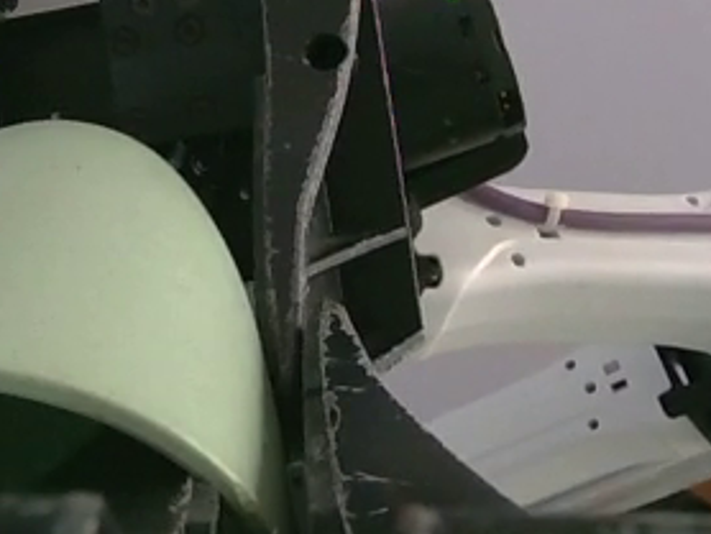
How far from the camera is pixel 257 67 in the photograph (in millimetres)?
218

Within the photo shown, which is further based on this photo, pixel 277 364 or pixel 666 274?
pixel 666 274

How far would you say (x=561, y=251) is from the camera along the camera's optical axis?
1.329 ft

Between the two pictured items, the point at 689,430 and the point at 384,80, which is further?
the point at 689,430

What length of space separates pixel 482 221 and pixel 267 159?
227 millimetres

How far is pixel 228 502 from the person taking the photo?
0.08m

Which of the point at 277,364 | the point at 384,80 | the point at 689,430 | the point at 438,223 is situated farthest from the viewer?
the point at 689,430

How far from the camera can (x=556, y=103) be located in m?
0.81

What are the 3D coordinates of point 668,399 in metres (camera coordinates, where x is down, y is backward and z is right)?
(0.063, -0.497, 0.150)

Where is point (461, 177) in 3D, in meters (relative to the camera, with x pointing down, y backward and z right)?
(-0.030, -0.331, 0.034)

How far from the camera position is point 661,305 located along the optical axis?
1.401 ft

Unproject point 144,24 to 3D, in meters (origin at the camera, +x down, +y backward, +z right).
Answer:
(-0.055, -0.219, -0.048)

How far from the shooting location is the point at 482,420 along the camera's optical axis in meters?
0.55

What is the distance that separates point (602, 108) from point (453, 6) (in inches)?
21.31

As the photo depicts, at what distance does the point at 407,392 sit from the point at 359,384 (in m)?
0.81

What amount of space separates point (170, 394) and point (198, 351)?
0.043 ft

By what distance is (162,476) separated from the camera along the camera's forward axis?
8.4cm

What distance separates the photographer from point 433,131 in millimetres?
298

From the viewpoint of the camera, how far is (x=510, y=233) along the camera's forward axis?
399mm

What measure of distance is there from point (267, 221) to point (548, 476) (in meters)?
0.40

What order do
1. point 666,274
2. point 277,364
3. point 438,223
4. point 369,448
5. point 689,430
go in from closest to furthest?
point 369,448 → point 277,364 → point 438,223 → point 666,274 → point 689,430

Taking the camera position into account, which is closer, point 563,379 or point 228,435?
point 228,435
